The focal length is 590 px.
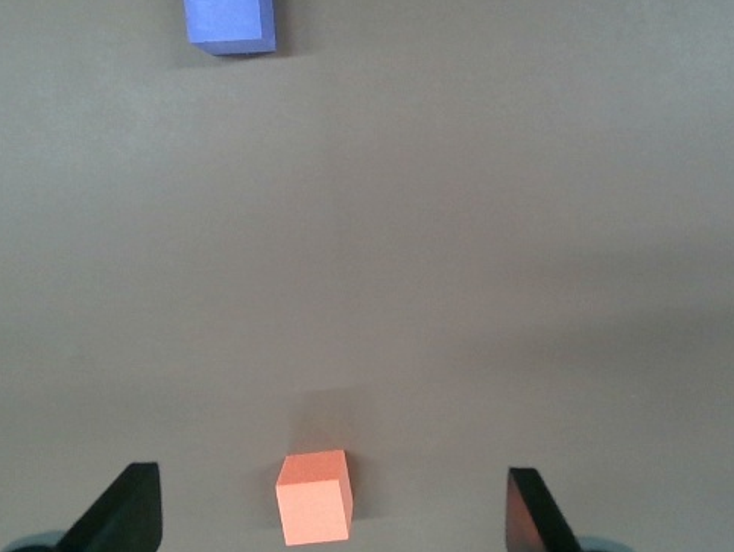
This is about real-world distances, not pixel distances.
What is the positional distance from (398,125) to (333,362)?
0.236m

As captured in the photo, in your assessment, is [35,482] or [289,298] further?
[35,482]

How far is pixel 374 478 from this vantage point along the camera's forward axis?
0.609 m

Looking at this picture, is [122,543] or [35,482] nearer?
[122,543]

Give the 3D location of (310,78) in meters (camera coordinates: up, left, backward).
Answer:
(0.178, 0.051, -0.526)

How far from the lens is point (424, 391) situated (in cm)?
58.7

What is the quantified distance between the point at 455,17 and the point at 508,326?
289 millimetres

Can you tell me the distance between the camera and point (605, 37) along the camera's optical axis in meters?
0.510

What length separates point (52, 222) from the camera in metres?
0.562

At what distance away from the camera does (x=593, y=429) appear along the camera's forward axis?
1.937ft

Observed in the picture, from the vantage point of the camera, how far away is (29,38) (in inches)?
20.70

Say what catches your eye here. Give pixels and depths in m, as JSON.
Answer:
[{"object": "orange block", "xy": [312, 496], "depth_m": 0.550}]

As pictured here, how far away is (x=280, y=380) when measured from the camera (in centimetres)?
58.9

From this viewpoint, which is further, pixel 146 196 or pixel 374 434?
pixel 374 434

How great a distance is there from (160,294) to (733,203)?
0.550 meters

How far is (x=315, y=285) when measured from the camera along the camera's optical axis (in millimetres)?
567

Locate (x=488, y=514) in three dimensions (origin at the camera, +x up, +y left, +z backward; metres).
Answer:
(-0.249, -0.127, -0.614)

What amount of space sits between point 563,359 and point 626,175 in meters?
0.186
